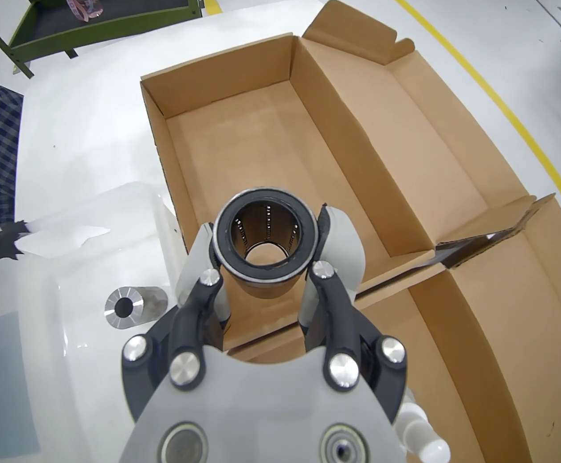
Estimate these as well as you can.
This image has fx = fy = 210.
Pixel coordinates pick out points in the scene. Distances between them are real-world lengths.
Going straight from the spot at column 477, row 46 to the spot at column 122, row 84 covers 2.201 m.
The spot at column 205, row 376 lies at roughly 0.057 m from the camera.
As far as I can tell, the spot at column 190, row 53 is 0.336 m from the camera.
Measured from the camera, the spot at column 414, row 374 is 0.225 m away.
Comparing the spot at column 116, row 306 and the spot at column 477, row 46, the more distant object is the spot at column 477, row 46.
